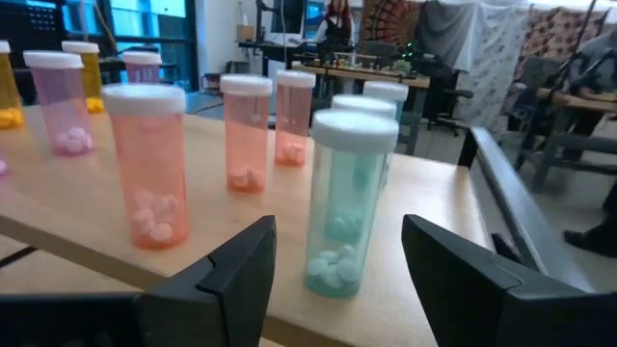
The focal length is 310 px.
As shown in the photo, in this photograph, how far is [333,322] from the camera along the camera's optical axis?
0.332 ft

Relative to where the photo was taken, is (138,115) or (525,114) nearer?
(138,115)

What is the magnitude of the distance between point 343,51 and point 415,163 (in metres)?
3.196

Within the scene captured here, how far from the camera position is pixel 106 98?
0.102 metres

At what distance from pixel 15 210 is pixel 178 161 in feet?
0.291

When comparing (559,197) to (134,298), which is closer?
(134,298)

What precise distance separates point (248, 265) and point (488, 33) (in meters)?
4.727

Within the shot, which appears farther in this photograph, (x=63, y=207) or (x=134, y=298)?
(x=63, y=207)

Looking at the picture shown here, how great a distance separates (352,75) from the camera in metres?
2.729

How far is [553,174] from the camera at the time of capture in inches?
125.03

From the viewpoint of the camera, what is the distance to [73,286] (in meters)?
0.291

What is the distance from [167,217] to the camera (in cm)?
12.5

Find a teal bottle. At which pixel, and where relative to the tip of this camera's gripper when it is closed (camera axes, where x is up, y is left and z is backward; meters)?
(343, 197), offset (0.011, 0.002, 0.012)

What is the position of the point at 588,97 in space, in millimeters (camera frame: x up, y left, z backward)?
(629, -2296, -2594)

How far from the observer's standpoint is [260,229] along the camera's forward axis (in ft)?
0.299

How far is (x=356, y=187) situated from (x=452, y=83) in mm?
4478

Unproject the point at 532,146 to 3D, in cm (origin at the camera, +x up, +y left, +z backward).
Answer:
(25.7, -216.3, -307.4)

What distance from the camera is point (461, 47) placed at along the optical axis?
399.5 centimetres
